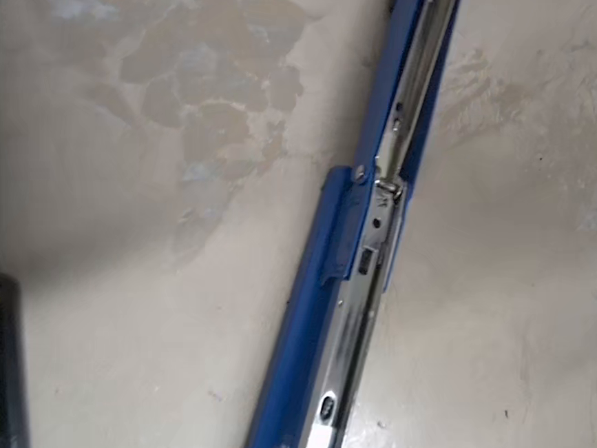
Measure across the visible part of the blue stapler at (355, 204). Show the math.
Real span ≈ 3.9 cm
Edge pixels: (320, 195), (406, 218)
Span in pixels = √((406 - 320)² + (218 - 195)²) = 89 px
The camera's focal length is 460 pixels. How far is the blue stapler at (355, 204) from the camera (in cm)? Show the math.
Depth = focal length · real span / span in pixels = 460 · 3.9 / 89 = 20.2 cm
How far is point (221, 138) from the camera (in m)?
0.19
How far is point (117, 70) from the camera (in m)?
0.18
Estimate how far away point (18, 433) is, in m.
0.16
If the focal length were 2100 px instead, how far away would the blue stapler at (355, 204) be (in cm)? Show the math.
Depth = focal length · real span / span in pixels = 2100 · 3.9 / 89 = 92.0 cm
